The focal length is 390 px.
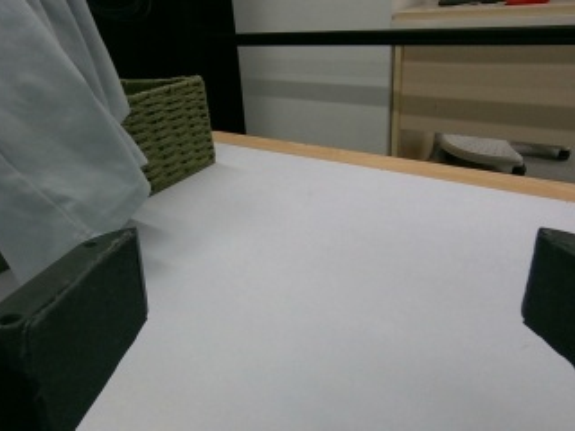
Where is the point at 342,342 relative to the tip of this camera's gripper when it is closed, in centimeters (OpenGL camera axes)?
(2.4, -7.6, -14.0)

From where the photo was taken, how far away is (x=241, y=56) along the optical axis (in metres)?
1.760

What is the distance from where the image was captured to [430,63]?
138.1 cm

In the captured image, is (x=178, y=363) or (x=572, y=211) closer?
(x=178, y=363)

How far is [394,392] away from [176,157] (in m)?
0.388

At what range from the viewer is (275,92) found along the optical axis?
1.742 meters

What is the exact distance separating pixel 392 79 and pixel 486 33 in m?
0.526

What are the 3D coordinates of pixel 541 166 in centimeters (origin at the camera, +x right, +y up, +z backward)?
(117.7, 22.8, -176.4)

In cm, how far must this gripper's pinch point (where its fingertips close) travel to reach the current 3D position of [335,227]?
27.0

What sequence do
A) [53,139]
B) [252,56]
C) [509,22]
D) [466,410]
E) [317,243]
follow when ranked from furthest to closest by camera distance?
[252,56]
[509,22]
[317,243]
[53,139]
[466,410]

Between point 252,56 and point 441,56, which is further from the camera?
point 252,56

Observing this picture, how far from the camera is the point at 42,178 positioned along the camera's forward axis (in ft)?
0.960

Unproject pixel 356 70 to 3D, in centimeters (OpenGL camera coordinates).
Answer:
(27.2, 56.5, -151.7)

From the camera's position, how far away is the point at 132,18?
1.424 meters

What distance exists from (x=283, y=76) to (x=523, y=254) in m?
1.530

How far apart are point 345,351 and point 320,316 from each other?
35 millimetres

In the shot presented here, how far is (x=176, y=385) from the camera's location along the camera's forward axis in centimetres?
23.5

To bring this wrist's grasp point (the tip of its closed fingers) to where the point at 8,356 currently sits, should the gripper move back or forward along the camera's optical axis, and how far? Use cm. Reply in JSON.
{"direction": "back", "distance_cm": 5.6}

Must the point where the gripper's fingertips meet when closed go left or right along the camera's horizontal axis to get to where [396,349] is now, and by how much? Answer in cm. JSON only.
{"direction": "right", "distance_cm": 5.7}

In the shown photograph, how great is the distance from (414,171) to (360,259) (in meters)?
0.243

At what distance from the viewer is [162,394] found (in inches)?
9.08

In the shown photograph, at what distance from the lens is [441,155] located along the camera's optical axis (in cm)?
200.7

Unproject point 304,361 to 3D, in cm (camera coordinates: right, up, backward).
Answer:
(1.1, -9.1, -24.2)

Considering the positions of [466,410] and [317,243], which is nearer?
[466,410]

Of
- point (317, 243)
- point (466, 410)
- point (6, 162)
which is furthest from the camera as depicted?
point (317, 243)

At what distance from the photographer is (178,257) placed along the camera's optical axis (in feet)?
1.167

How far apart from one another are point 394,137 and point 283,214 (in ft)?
4.188
